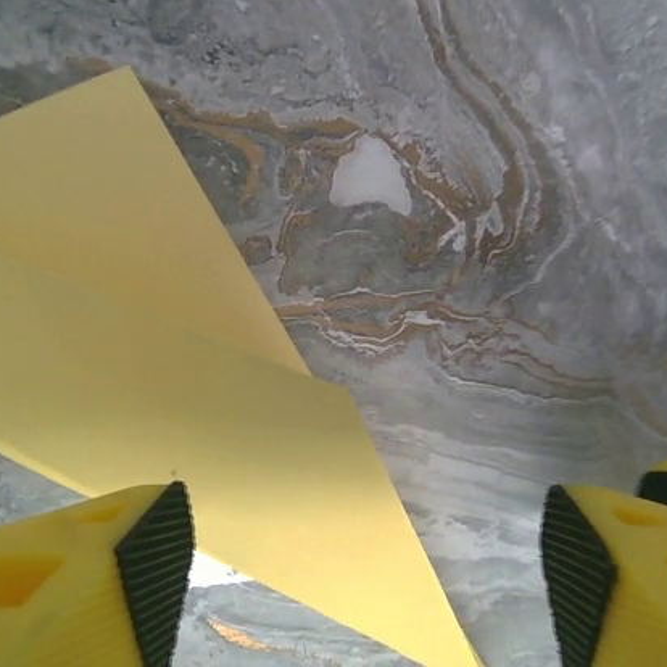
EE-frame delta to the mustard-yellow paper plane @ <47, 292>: 2.5 in to the left, 0.6 in up, 1.6 in forward
